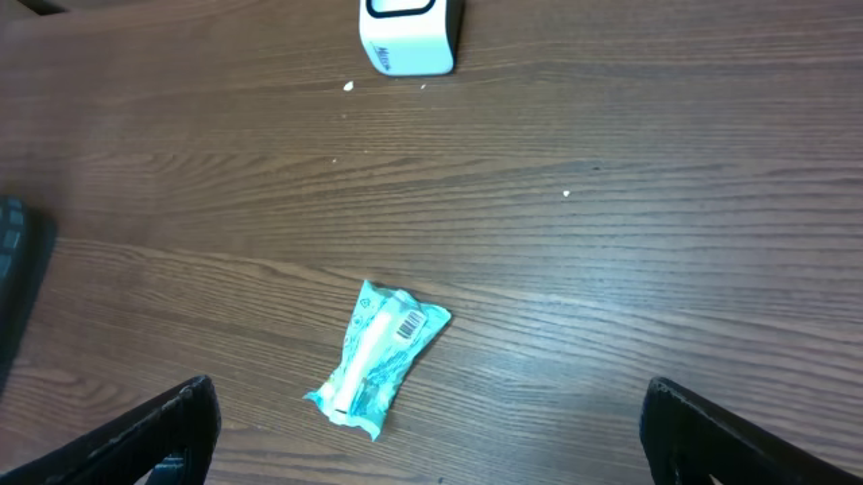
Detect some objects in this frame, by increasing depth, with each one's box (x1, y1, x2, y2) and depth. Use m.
teal plastic packet: [305, 282, 450, 441]; 0.362 m
white plastic box: [360, 0, 465, 77]; 0.413 m

